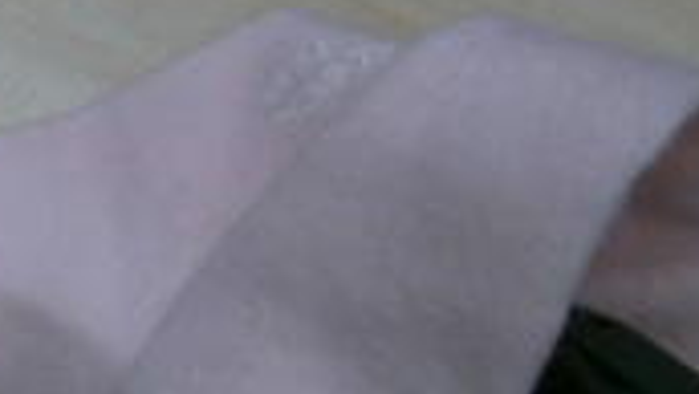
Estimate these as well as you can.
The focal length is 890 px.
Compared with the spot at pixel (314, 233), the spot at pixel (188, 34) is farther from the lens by 46 millimeters.
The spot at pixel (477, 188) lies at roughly 88 millimeters from the camera.
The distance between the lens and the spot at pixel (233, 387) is 83 millimeters.
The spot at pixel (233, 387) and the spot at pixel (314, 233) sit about 17 millimeters from each other.
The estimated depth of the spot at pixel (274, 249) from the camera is 81 millimeters.
